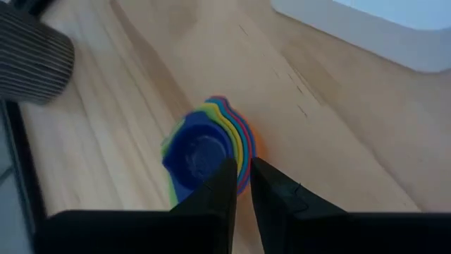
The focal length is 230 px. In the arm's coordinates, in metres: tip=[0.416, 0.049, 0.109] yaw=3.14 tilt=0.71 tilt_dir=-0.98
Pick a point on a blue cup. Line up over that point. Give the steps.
Blue cup: pixel (201, 151)
Where the gripper would land: (292, 174)
Error right in the image ~ -0.057 m
Error up in the image ~ 0.018 m
Image right, in the arm's axes = (cos(yaw), sin(yaw)) = (cos(3.14), sin(3.14)) = (-1.000, 0.002)
Image up, in the arm's axes = (-sin(yaw), cos(yaw)) = (-0.002, -1.000)
Move = error right * image right + error up * image up = -0.057 * (-1.000, 0.002) + 0.018 * (-0.002, -1.000) = (0.057, -0.018) m
New position = tip + move = (0.416, 0.049) + (0.057, -0.018) = (0.473, 0.031) m
Length of the move = sqrt(0.057**2 + (-0.018)**2) = 0.060 m
Lined up before the move (within 0.02 m)? 0.060 >= 0.02, so no
